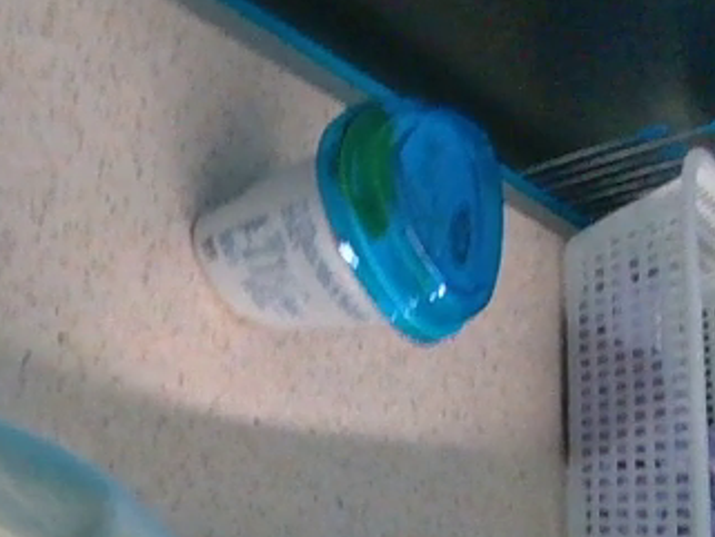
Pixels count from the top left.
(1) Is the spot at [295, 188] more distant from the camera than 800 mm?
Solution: No.
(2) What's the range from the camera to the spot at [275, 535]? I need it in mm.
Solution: The spot at [275, 535] sits about 392 mm away.
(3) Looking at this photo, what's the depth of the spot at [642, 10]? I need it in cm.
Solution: It's about 49.0 cm away.
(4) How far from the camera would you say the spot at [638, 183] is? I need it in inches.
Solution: It's 27.2 in away.
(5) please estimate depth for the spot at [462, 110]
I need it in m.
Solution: Its depth is about 0.582 m.
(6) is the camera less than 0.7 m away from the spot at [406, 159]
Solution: Yes.
